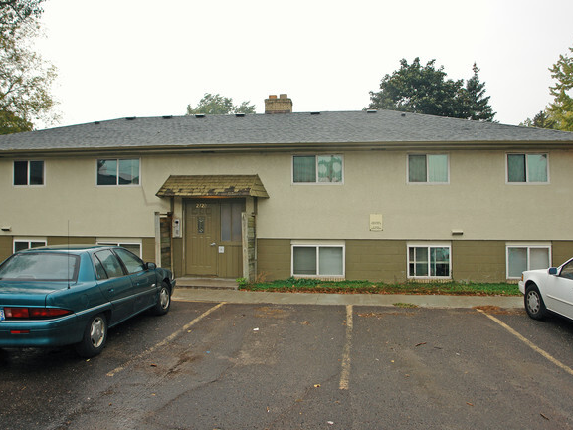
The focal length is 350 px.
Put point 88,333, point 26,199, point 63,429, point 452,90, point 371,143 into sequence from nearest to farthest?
1. point 63,429
2. point 88,333
3. point 371,143
4. point 26,199
5. point 452,90

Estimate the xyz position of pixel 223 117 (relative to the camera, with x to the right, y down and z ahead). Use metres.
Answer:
(-2.65, -4.09, 14.89)

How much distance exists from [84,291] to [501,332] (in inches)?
266

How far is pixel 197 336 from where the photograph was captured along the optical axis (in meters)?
6.03

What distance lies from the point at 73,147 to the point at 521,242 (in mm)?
13819

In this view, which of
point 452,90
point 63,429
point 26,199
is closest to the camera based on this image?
point 63,429

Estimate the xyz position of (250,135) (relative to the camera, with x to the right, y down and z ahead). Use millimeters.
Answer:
(-1180, -2586, 11510)

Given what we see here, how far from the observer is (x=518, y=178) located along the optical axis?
10162mm

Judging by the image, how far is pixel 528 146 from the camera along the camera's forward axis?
9962mm

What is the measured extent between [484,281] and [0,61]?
3038 centimetres

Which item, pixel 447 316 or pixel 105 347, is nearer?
pixel 105 347

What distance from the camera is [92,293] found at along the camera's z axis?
5.02 metres

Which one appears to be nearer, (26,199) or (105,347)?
(105,347)

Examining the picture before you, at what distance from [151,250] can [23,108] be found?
2147 centimetres

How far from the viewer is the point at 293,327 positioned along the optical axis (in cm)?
648

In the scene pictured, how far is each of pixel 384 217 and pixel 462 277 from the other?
286 cm

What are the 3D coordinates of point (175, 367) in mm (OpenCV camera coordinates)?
(-1488, 2051, 4763)

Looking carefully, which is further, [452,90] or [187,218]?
[452,90]

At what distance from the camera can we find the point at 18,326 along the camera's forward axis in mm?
4344

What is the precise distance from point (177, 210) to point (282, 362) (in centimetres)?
724

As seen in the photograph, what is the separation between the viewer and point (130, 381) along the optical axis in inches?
171

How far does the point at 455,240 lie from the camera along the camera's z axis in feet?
33.7

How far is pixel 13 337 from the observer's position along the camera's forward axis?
436 cm
